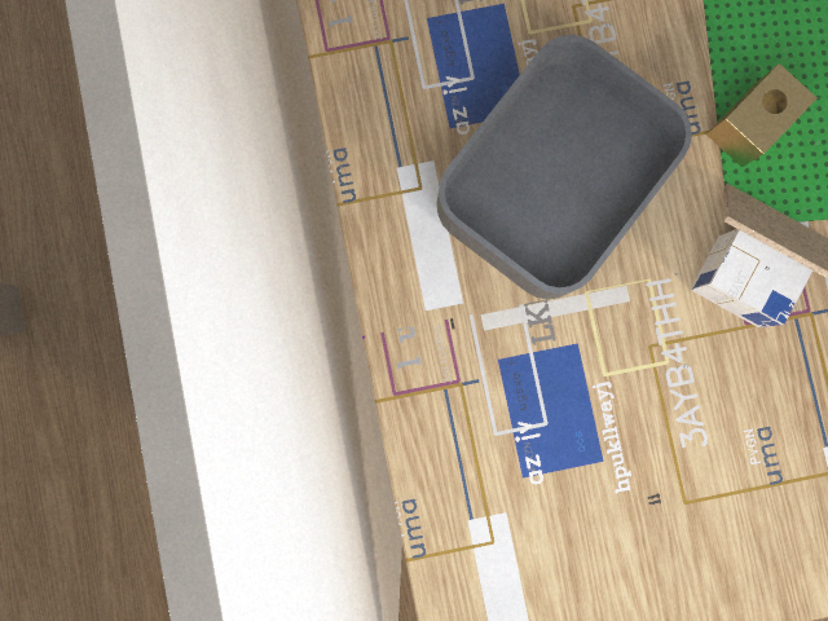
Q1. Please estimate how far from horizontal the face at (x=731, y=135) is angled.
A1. 89 deg

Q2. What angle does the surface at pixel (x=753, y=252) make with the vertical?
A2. 90 deg

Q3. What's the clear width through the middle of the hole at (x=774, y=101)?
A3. 2.7 centimetres

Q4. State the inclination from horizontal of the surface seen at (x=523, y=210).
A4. 0 deg

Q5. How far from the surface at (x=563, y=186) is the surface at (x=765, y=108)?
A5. 22.7 centimetres

